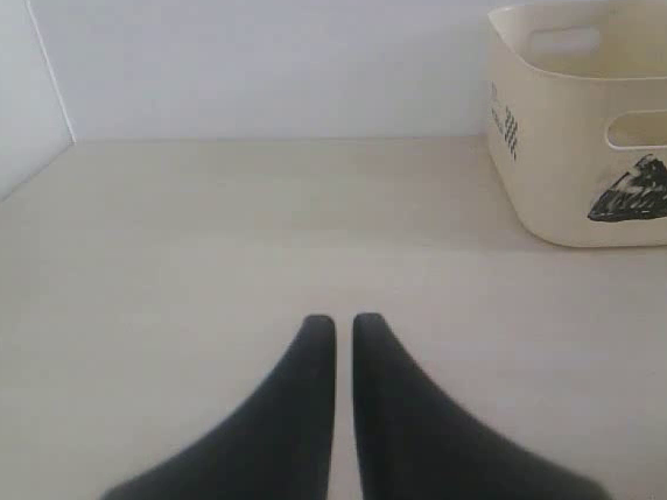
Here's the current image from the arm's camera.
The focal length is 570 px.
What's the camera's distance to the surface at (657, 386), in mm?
Measured from the camera, the surface at (657, 386) is 335 mm away.
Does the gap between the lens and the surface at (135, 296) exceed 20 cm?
yes
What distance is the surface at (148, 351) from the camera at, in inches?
The z-distance from the camera to the surface at (148, 351) is 15 in.
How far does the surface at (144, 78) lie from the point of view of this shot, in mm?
The surface at (144, 78) sits 654 mm from the camera.
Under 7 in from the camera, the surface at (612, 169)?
no
